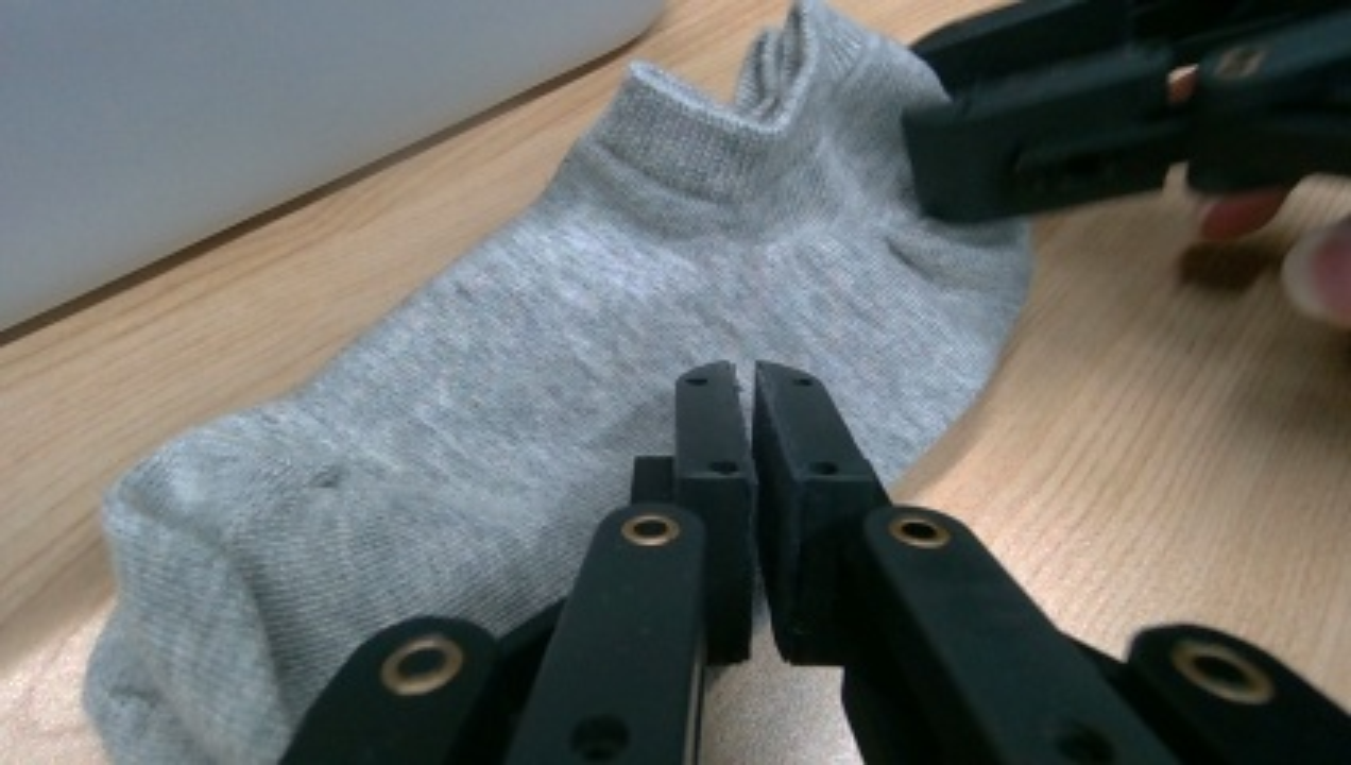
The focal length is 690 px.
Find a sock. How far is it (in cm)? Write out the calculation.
Position in the image: (527, 349)
Endpoints: (115, 564), (916, 207)
Apparent size = √((916 − 115)² + (564 − 207)²) = 877 px
Actual size ≈ 12.7 cm
Distance from the camera = focal length × actual size / apparent size = 690 × 12.7 / 877 = 10.0 cm
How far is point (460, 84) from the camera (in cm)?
13.2
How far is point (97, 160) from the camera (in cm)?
9.4
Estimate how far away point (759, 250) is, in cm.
11.2
